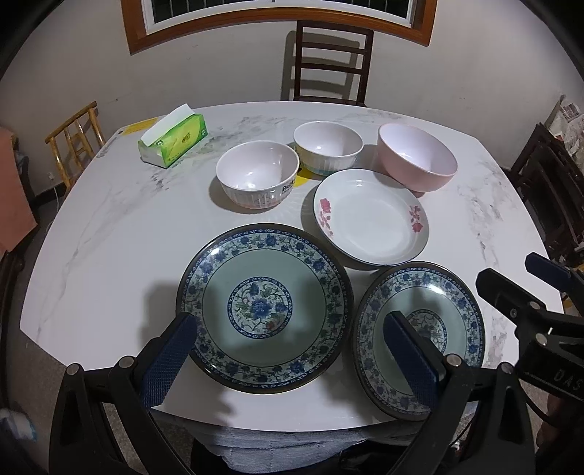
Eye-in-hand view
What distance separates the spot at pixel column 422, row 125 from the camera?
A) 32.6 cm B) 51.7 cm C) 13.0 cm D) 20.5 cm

B

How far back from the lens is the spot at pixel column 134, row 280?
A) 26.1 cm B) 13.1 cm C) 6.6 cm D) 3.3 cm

A

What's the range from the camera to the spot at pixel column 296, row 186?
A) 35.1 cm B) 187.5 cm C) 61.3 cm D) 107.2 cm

A

